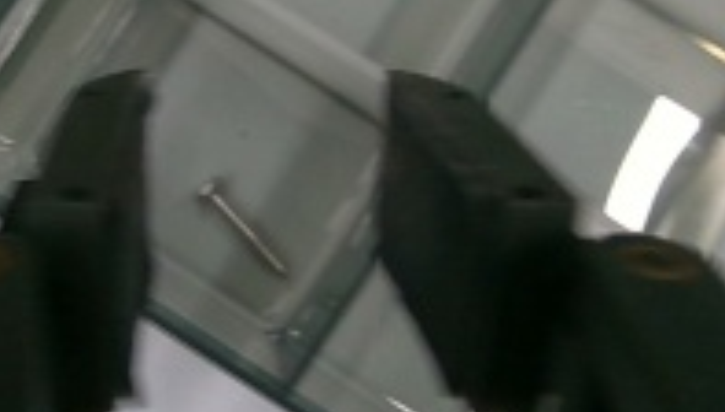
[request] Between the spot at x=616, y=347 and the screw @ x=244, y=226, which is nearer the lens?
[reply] spot at x=616, y=347
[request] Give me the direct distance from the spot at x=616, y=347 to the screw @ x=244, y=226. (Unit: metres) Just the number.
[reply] 0.098
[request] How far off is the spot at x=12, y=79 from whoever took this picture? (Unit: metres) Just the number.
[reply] 0.147
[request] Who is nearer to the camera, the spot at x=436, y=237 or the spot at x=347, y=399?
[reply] spot at x=436, y=237
